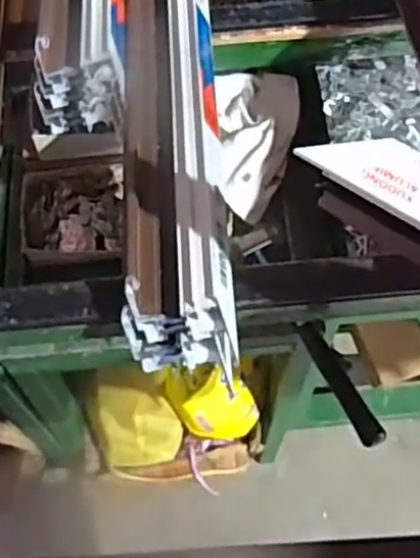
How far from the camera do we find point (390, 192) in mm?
380

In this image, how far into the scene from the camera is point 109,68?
2.132 feet

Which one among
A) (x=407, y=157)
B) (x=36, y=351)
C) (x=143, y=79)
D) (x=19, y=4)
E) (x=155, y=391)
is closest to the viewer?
(x=407, y=157)

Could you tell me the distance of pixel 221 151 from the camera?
0.78m

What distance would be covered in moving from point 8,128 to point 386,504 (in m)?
1.06

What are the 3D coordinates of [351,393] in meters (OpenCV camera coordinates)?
(0.136, 0.107, 0.716)

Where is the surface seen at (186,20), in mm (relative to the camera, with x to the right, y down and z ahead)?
(-24, -269, 689)

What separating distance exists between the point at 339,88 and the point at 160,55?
331 mm

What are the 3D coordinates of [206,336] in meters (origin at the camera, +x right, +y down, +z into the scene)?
(-0.003, 0.043, 0.577)

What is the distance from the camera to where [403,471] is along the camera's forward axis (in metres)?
1.49

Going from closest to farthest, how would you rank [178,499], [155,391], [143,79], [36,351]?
[143,79]
[36,351]
[155,391]
[178,499]

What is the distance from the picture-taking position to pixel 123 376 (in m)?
1.01

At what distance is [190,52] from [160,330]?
0.924 feet

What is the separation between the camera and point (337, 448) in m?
1.44

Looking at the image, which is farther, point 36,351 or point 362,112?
point 362,112

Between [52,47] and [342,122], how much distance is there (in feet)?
1.29

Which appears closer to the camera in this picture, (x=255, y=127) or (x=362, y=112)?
(x=255, y=127)

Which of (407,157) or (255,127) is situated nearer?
(407,157)

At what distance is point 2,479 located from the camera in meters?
1.04

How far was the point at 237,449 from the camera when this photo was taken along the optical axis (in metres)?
1.18

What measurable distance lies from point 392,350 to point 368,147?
90.6cm

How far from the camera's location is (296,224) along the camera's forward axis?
0.82m

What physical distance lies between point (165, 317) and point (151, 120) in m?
0.20
